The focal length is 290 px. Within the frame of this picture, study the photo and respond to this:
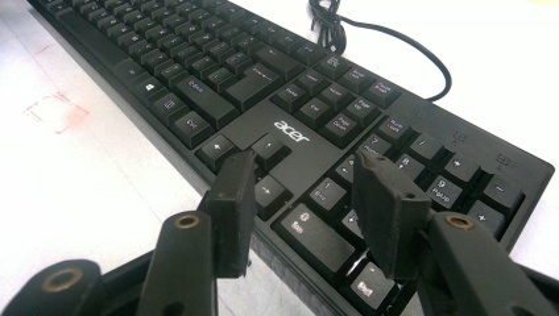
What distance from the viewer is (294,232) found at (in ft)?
0.408

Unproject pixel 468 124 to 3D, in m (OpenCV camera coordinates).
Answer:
(0.107, -0.019, 0.160)

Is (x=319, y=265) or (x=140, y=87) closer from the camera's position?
(x=319, y=265)

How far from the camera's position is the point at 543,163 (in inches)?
5.68

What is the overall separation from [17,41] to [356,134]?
1.022ft

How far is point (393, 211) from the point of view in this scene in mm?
71

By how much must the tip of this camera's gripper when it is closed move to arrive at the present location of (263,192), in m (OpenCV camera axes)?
(-0.016, 0.010, 0.024)

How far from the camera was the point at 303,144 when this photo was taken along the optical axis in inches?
6.18

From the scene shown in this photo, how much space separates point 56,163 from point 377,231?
189 millimetres

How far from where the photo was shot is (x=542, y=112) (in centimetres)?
19.3

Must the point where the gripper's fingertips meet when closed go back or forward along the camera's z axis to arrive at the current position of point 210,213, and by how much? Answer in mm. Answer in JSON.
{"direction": "back", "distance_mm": 40}

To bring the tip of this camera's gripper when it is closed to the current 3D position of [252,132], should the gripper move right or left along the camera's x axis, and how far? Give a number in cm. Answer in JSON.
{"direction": "left", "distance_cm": 2.4}

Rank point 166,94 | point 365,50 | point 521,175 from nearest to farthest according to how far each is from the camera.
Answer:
1. point 521,175
2. point 166,94
3. point 365,50

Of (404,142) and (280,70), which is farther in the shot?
(280,70)

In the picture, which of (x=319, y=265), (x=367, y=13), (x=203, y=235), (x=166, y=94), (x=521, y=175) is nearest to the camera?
(x=203, y=235)

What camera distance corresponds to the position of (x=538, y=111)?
0.635 feet

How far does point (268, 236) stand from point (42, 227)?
0.393 feet

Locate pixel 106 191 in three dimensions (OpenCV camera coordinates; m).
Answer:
(-0.097, 0.019, 0.160)

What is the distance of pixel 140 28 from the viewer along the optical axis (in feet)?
0.748

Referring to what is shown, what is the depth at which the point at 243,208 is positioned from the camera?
0.076 metres

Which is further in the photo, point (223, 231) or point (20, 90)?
point (20, 90)

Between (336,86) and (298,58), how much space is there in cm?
4.1

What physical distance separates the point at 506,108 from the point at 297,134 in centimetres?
15.3

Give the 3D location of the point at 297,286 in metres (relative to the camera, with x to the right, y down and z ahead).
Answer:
(0.008, 0.056, 0.124)

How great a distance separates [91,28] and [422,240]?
28.3 cm

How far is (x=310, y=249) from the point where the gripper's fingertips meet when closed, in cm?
3.3

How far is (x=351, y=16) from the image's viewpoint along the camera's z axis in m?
0.275
